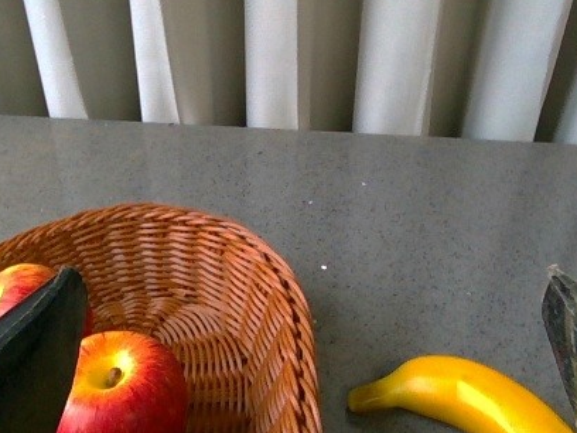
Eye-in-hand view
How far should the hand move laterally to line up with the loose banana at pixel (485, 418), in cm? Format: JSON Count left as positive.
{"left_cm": -12.0}
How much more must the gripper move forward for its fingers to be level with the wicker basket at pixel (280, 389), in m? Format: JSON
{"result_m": 0.127}
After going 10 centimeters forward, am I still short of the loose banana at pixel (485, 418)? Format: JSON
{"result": true}
